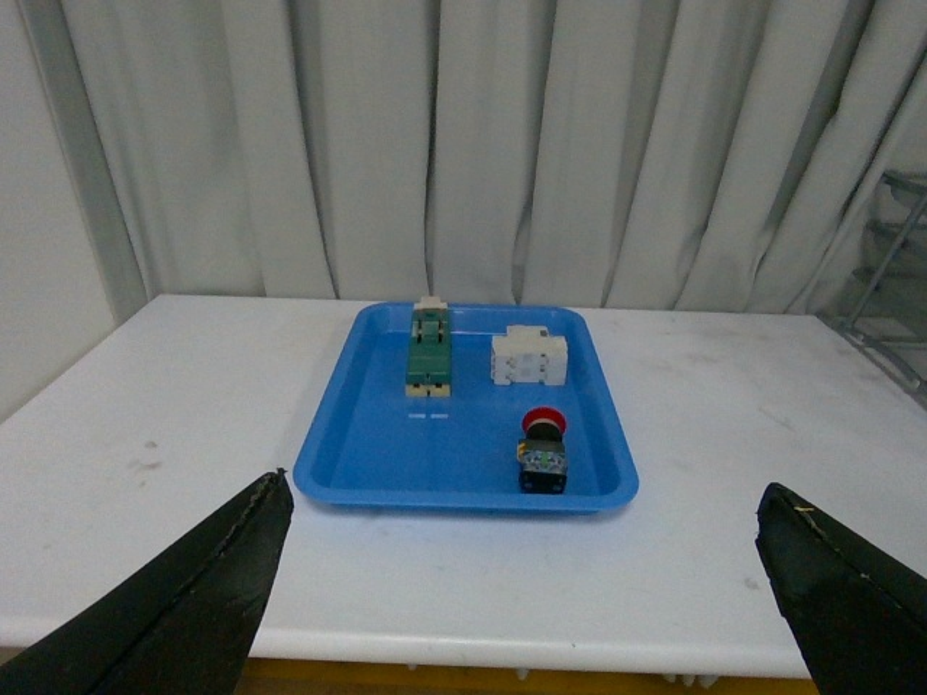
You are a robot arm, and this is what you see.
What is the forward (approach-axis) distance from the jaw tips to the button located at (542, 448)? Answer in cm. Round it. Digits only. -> 28
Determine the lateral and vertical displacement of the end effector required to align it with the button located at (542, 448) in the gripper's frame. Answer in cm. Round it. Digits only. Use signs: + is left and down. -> [-5, 22]
